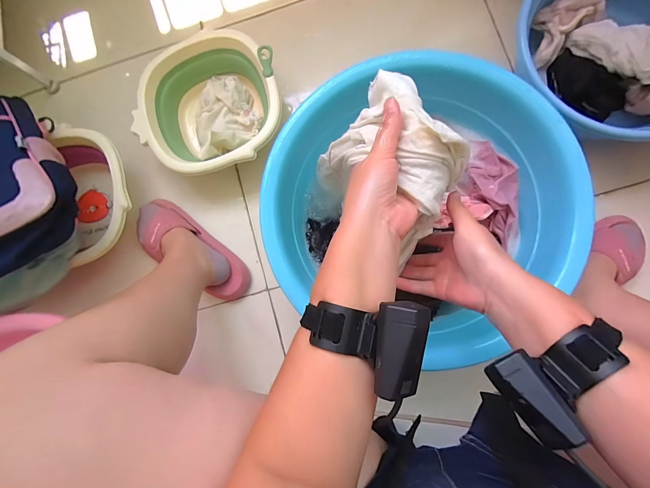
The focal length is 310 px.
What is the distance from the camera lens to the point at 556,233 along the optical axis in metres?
0.44

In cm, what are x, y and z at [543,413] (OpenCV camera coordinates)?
(16.4, 12.7, 23.0)

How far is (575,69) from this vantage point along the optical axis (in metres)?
0.48

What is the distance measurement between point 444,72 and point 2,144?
68.6cm

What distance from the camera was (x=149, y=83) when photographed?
57.6 centimetres

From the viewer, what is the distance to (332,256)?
26.5cm

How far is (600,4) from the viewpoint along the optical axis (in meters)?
0.52

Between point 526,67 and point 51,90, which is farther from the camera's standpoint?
point 51,90

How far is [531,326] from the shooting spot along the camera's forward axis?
0.27 meters

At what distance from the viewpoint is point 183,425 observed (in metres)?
0.25

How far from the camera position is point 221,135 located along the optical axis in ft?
1.92

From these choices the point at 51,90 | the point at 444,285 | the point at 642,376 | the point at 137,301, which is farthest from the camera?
the point at 51,90

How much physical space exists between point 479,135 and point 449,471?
0.48 meters

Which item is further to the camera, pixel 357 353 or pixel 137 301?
pixel 137 301

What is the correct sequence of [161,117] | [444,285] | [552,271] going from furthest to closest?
[161,117] > [552,271] > [444,285]

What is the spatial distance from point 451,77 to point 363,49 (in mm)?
280

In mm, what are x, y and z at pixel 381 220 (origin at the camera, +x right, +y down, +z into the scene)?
(49, -21, 267)

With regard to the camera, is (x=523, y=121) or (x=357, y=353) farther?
(x=523, y=121)

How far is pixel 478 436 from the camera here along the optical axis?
33.7cm

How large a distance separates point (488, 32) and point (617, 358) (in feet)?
2.16

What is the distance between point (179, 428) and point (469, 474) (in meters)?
0.26

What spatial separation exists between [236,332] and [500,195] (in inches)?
21.06

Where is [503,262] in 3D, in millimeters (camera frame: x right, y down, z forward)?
(168, 18, 290)
